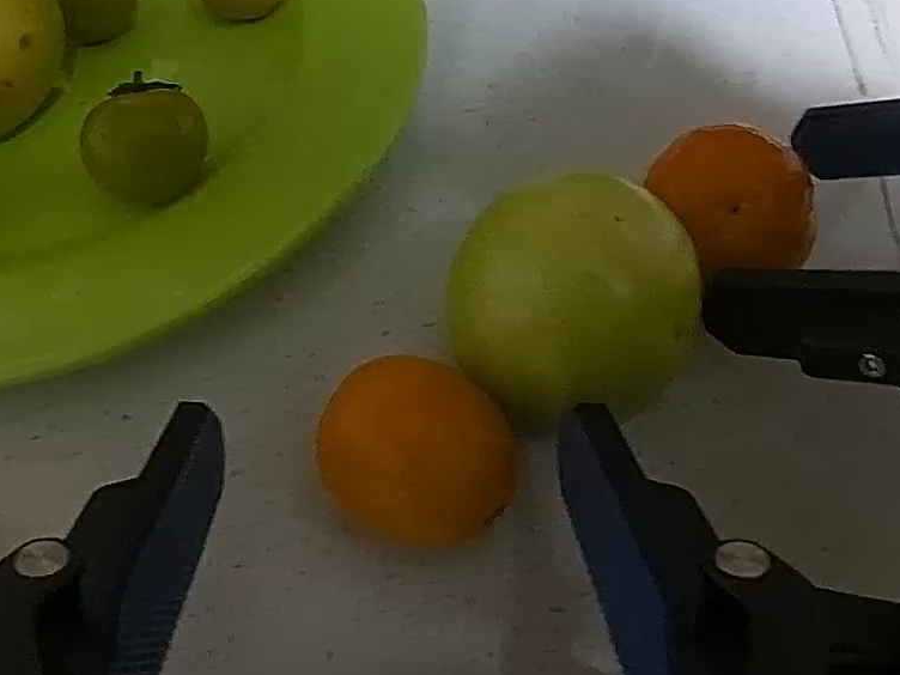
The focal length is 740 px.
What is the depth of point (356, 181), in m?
0.158
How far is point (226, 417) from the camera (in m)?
0.144
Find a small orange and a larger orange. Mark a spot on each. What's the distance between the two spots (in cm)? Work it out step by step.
Small orange: at (415, 449), depth: about 11.4 cm
Larger orange: at (733, 195), depth: about 13.9 cm
Gap across the image: about 7.8 cm
Depth gap = 13.9 - 11.4 = 2.5 cm
Total distance = sqrt(gap across the image^2 + depth gap^2) = sqrt(7.8^2 + 2.5^2) = 8.2 cm
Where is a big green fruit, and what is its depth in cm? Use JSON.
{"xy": [571, 297], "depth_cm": 11.8}
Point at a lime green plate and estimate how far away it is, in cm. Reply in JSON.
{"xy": [351, 87], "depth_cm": 18.2}
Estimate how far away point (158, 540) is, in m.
0.084
